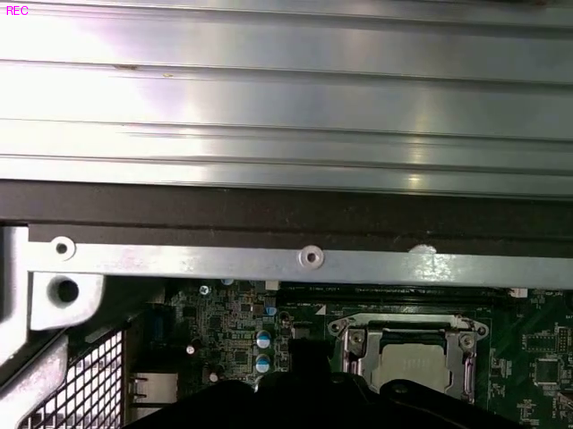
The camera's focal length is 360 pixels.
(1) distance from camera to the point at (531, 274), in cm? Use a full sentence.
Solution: Along the camera's viewing axis, the point at (531, 274) is 7.3 cm out.
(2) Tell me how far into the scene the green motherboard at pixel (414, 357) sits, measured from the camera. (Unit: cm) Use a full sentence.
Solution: The distance between the lens and the green motherboard at pixel (414, 357) is 21.5 cm.
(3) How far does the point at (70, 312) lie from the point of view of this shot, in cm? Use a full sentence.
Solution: By my estimate, the point at (70, 312) is 7.2 cm from the camera.
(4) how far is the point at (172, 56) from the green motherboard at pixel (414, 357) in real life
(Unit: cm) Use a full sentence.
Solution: Going straight from the green motherboard at pixel (414, 357) to the point at (172, 56) covers 25.1 cm.
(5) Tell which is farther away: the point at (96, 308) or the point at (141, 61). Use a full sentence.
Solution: Between the point at (96, 308) and the point at (141, 61), the object deeper in the scene is the point at (141, 61).
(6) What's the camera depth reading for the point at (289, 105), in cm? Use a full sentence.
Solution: The z-distance from the camera to the point at (289, 105) is 24.1 cm.
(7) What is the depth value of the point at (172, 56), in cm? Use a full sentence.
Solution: The distance between the lens and the point at (172, 56) is 23.9 cm.
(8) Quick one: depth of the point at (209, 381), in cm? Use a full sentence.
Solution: The camera is separated from the point at (209, 381) by 21.7 cm.
